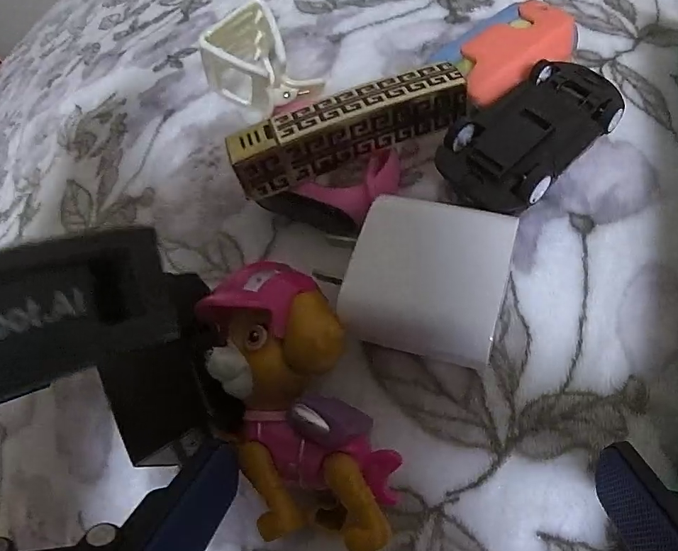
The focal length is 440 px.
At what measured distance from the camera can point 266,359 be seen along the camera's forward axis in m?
0.111

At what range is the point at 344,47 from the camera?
20.0cm

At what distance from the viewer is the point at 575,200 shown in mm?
133

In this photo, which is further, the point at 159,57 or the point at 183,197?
the point at 159,57

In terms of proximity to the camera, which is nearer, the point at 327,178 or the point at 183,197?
the point at 327,178

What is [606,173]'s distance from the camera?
5.25 inches

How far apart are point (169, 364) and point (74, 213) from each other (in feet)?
0.519

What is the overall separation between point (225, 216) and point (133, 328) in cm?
11.4

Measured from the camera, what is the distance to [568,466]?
0.102 meters

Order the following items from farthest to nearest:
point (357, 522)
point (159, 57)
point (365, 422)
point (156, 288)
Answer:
point (159, 57) → point (365, 422) → point (357, 522) → point (156, 288)

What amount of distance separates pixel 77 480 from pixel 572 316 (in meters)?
0.206

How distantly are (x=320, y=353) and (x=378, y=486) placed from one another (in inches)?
1.51

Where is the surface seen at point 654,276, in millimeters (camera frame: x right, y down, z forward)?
(100, -2, 114)

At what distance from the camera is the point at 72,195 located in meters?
0.227

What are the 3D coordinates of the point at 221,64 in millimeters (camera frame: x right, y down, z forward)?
(-49, -83, 156)

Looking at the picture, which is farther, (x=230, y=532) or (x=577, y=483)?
(x=230, y=532)

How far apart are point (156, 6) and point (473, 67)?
0.325m

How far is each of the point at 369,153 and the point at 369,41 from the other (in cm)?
9.2

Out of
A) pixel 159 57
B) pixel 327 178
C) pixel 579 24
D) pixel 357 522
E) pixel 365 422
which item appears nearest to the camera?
pixel 357 522

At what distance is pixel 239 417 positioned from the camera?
0.117 meters

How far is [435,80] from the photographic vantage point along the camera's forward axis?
0.131 meters

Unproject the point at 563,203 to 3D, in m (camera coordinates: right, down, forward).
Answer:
(0.075, -0.026, 0.134)

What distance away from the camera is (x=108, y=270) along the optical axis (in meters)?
0.066
